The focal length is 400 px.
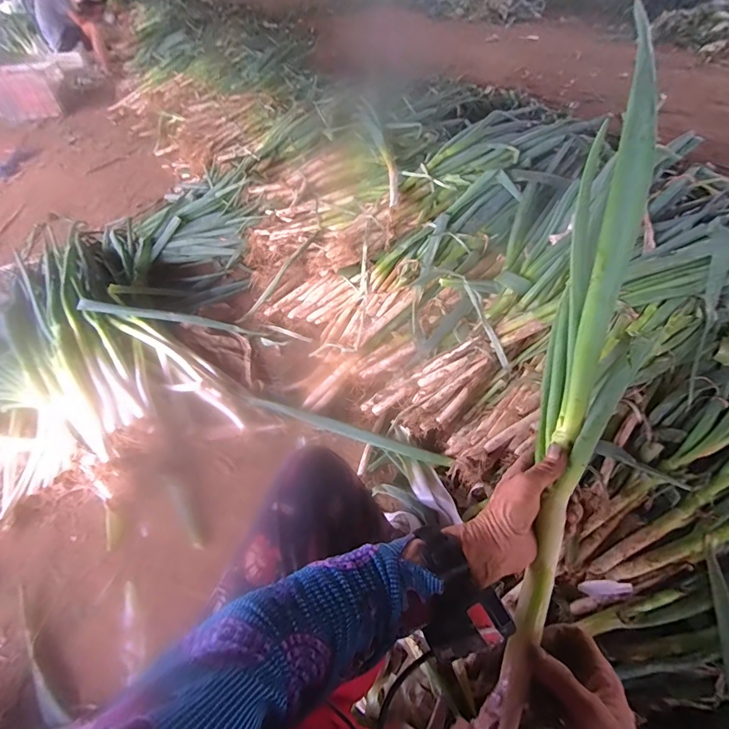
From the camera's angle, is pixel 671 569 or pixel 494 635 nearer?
pixel 494 635

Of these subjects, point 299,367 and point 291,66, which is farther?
point 291,66

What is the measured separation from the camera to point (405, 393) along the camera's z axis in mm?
995

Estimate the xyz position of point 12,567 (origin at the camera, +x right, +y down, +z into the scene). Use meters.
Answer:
(-0.762, 0.440, 0.863)

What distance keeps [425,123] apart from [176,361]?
3.882 ft

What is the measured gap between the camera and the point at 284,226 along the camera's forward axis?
1.301 metres

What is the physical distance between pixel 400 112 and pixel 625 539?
1.478 meters

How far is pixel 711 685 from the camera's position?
2.020 ft

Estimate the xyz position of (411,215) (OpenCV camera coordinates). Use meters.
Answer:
(0.138, -0.438, 1.173)

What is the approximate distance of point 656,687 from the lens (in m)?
0.626

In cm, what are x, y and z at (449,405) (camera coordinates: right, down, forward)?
(20.6, 9.8, 96.0)

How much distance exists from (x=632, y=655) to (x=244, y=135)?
2261 millimetres

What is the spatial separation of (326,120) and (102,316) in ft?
3.716

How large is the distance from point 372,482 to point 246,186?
1087 mm

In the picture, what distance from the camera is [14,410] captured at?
42.56 inches

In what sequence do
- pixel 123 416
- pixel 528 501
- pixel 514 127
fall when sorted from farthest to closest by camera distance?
pixel 514 127 > pixel 123 416 > pixel 528 501

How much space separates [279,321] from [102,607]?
80.9cm

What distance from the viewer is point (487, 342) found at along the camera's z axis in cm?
95.6

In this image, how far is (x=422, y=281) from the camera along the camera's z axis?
3.456ft

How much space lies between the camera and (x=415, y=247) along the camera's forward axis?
3.616ft

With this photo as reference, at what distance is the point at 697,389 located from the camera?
0.821 metres

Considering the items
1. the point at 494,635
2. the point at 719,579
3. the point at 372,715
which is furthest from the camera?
the point at 719,579

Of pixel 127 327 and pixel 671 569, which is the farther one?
pixel 127 327
